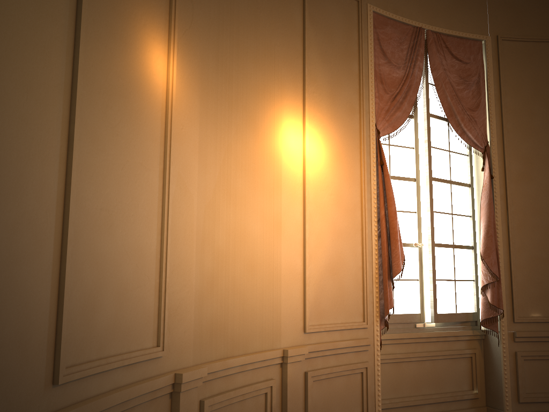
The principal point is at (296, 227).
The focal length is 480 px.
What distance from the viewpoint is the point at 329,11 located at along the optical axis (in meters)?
3.87

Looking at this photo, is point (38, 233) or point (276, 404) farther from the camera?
point (276, 404)

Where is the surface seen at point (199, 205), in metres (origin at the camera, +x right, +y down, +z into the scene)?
(-0.51, -0.12, 2.53)

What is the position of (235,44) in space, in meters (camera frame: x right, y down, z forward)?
(-0.38, -1.14, 2.94)

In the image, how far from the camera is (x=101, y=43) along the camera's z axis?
1.82m

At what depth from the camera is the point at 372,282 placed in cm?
387

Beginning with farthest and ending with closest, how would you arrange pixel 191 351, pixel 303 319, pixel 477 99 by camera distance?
pixel 477 99
pixel 303 319
pixel 191 351

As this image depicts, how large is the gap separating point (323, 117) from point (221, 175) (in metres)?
1.28

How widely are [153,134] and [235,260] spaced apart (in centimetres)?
93

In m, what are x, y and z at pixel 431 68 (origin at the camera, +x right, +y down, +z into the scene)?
(1.29, -1.51, 4.51)

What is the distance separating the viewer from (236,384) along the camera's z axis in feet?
8.99

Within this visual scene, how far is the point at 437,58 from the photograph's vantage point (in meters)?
4.51

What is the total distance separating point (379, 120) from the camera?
4109mm

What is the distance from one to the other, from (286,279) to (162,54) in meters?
1.61

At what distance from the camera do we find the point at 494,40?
474cm

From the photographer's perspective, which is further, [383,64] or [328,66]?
[383,64]

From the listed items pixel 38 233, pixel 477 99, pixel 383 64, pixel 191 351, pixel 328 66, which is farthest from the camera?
pixel 477 99

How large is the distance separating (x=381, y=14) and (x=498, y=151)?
5.58 feet

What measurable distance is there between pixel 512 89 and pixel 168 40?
3664 mm

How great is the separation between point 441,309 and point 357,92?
207 cm

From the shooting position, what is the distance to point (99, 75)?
180 cm

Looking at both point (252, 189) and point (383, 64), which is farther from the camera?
point (383, 64)

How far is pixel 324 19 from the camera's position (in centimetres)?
381
